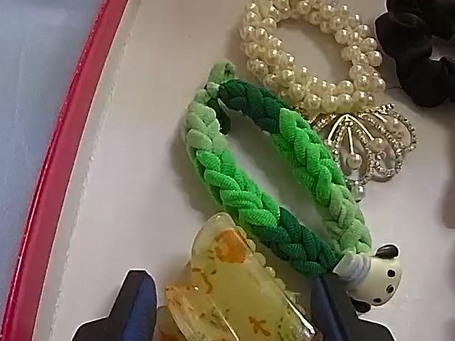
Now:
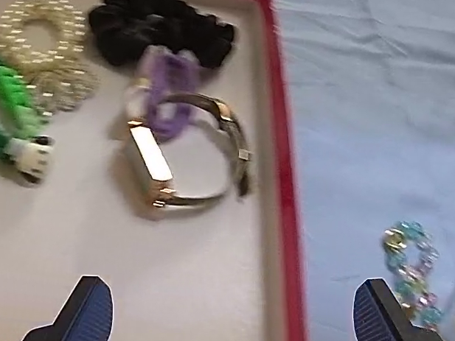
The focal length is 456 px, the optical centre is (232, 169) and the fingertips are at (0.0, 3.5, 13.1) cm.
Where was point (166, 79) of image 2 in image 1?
out of view
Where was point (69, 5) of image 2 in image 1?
[340, 4]
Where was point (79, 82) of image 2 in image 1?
[393, 136]
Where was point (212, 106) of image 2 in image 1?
out of view
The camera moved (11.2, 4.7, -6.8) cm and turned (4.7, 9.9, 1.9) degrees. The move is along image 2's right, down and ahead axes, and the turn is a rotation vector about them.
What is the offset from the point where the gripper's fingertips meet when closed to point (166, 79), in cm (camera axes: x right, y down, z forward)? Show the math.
In image 1: out of view, so can't triangulate
Estimated depth ≈ 23.6 cm
Right of the camera ≈ -3.5 cm
Down from the camera ≈ -4.8 cm
From the fingertips = (right, down, depth) − fingertips = (-3.5, -4.8, 23.6) − (0.0, 3.5, 13.1) = (-3.5, -8.3, 10.5) cm
Between the fingers? no
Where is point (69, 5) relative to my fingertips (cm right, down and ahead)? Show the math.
In image 1: (340, 4)
Lens distortion: too large to triangulate
Estimated depth ≈ 25.4 cm
Right of the camera ≈ -10.0 cm
Down from the camera ≈ -10.1 cm
From the fingertips = (right, down, depth) − fingertips = (-10.0, -10.1, 25.4) − (0.0, 3.5, 13.1) = (-10.0, -13.6, 12.3) cm
Between the fingers? no
